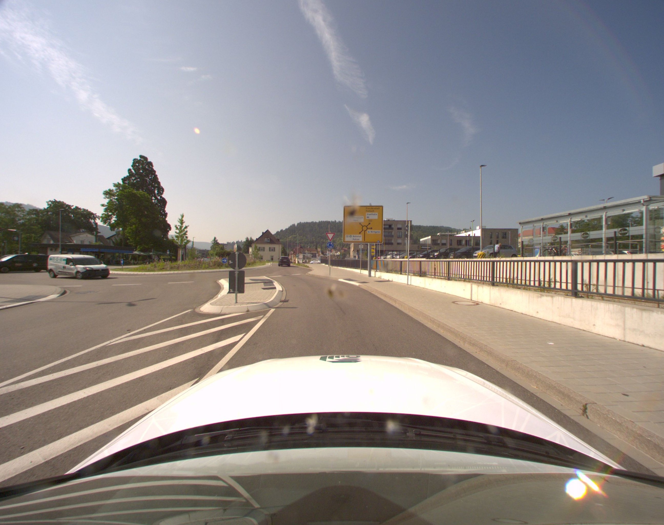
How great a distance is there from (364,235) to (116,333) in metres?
16.0

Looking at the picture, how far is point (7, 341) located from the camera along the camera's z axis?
16.4 ft

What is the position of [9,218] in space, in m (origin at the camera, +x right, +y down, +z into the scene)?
(-101.04, -13.08, 76.72)

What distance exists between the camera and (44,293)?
11262mm

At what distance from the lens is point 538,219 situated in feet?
58.5

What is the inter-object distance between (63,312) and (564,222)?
25.6 meters

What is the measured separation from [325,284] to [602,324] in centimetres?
1158

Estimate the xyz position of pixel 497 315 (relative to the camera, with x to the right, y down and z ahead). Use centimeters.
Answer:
(390, 130, 603)

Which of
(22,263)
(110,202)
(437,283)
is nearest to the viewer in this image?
(437,283)

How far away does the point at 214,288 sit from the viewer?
13.4 metres

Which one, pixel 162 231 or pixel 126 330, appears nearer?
pixel 126 330

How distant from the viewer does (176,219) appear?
1261 inches

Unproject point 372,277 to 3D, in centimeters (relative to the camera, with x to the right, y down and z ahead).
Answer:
(268, 121, 1887)

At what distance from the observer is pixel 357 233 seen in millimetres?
19446

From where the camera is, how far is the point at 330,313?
7.00 m

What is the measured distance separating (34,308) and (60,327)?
4.48 metres

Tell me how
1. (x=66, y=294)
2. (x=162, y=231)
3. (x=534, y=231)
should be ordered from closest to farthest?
(x=66, y=294), (x=534, y=231), (x=162, y=231)

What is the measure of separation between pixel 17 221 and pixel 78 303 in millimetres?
116362

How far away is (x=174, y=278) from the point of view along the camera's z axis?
755 inches

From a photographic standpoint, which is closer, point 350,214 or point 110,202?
point 350,214

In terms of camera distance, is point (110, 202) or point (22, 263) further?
point (110, 202)

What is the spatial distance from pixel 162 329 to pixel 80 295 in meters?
9.48

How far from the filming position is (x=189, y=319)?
647 cm
